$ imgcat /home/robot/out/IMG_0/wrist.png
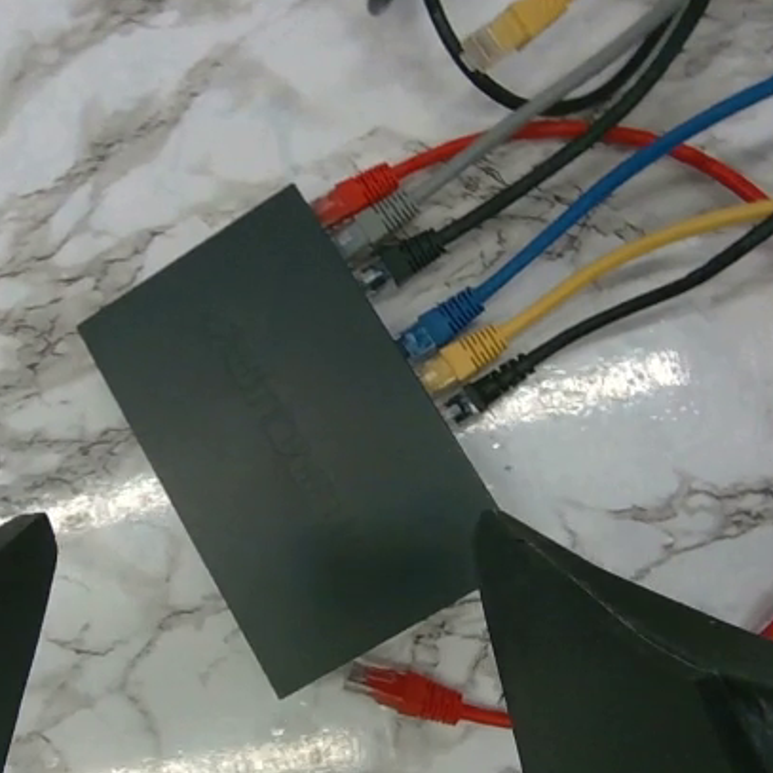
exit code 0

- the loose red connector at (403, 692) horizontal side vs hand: right
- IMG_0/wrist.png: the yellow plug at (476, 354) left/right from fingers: 3 inches to the right
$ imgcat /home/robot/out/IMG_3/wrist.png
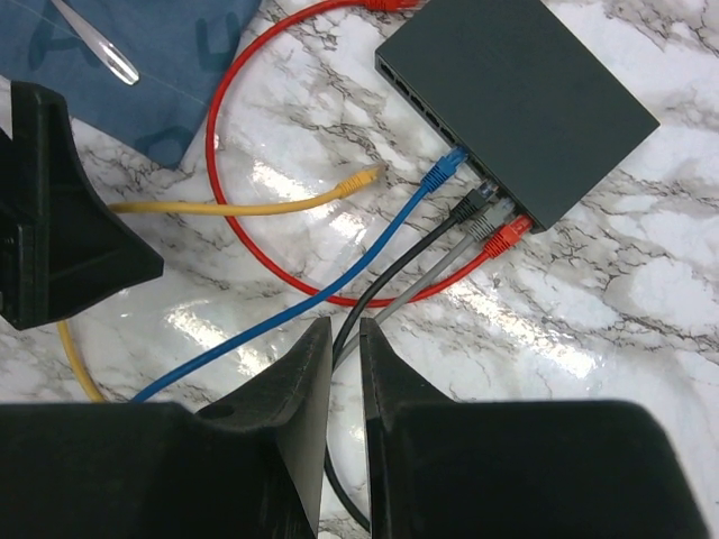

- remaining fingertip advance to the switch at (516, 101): 7 inches
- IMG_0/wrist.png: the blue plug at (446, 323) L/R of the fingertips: right
